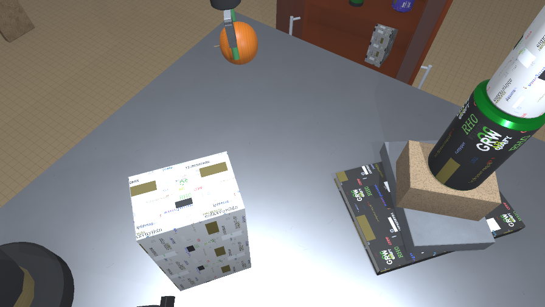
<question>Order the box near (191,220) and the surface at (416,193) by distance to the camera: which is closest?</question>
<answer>The box near (191,220).</answer>
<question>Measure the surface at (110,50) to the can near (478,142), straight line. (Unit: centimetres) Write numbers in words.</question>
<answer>One hundred eighty-eight centimetres.</answer>
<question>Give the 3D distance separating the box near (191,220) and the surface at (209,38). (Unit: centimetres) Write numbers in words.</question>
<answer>Fifty-one centimetres.</answer>
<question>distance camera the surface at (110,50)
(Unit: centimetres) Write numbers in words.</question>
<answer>One hundred eighty-one centimetres.</answer>
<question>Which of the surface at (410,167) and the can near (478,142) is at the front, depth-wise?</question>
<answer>The can near (478,142).</answer>
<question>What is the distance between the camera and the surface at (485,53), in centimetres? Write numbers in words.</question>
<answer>One hundred eighty-five centimetres.</answer>
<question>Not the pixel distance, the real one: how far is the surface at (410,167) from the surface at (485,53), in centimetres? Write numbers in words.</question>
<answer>One hundred eighty centimetres.</answer>
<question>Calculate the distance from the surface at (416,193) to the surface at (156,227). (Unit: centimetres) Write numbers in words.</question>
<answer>Thirty centimetres.</answer>
